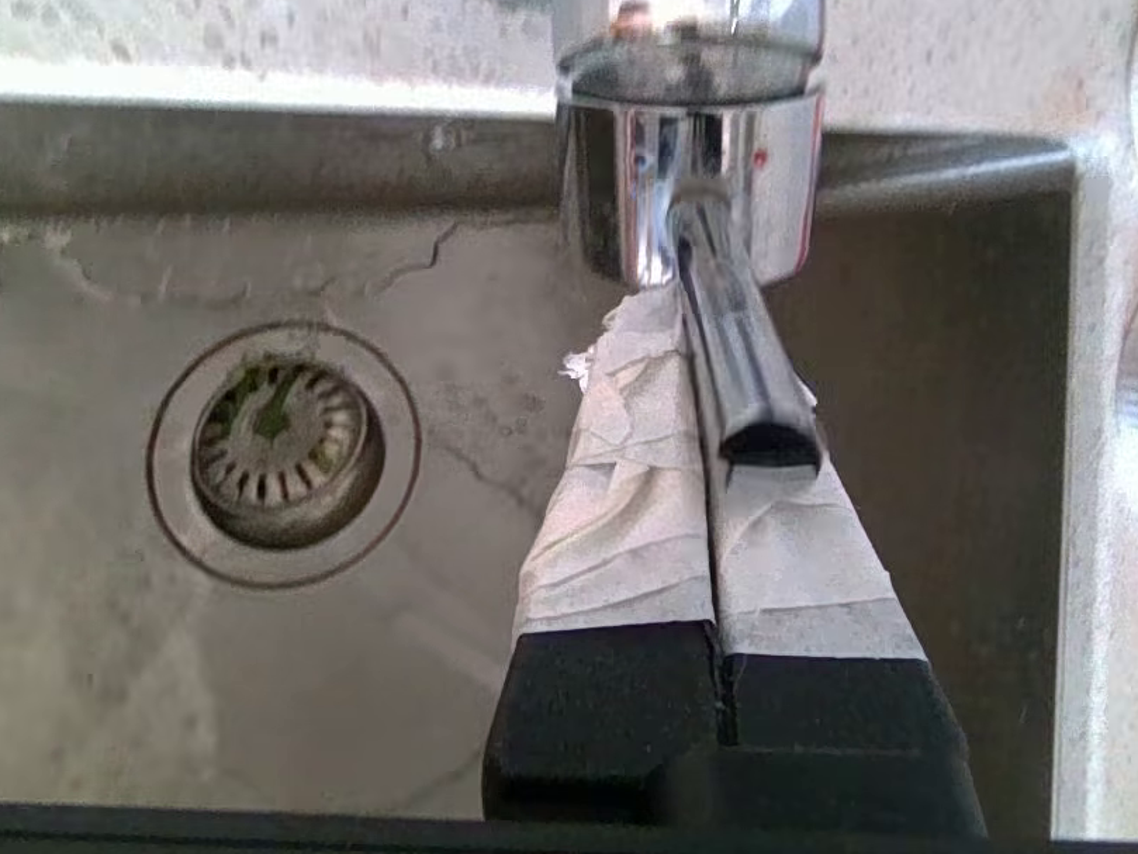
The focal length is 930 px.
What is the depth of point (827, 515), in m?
0.106
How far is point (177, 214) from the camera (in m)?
0.373
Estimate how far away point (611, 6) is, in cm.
14.6
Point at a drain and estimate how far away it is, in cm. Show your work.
Location: (282, 450)
Edges: (149, 454), (417, 454)
Apparent span = 417 - 149 = 268 px
True span ~ 11.6 cm
Depth = focal length * true span / apparent span = 930 * 11.6 / 268 = 40.3 cm
